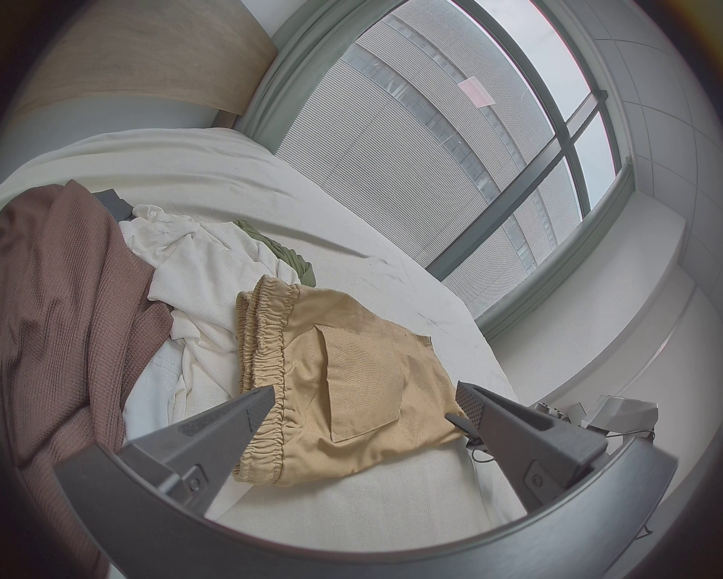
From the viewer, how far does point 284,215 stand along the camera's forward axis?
1.431 feet

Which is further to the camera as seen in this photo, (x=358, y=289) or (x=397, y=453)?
(x=358, y=289)

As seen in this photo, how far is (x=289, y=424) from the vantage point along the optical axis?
0.400ft

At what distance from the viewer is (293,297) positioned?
15.4 cm

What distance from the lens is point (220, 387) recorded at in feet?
0.397

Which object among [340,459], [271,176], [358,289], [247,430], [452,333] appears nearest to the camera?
[247,430]

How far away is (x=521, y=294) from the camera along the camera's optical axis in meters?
1.428

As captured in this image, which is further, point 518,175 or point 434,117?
point 518,175

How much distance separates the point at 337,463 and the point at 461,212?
149.0 centimetres

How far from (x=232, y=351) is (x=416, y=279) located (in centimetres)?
82.6

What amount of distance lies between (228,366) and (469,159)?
1.503m

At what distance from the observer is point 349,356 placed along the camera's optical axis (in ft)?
0.668

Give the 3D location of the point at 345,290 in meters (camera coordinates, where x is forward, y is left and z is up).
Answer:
(0.411, 0.031, 0.000)

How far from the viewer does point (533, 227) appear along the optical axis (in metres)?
1.242

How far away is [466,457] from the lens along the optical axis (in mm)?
278

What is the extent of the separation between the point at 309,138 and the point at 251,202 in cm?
80.8

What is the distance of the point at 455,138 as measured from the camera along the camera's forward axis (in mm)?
934

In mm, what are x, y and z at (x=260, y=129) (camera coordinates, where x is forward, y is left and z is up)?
(732, 501, 803)

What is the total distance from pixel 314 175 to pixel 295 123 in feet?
1.043

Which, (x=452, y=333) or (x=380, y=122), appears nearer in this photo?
(x=452, y=333)

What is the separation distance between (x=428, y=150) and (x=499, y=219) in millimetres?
671

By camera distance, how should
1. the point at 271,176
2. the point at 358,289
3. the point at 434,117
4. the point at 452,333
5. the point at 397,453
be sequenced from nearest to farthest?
the point at 397,453
the point at 358,289
the point at 271,176
the point at 452,333
the point at 434,117

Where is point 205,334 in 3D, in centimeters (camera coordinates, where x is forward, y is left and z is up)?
(13.3, 12.8, -3.6)
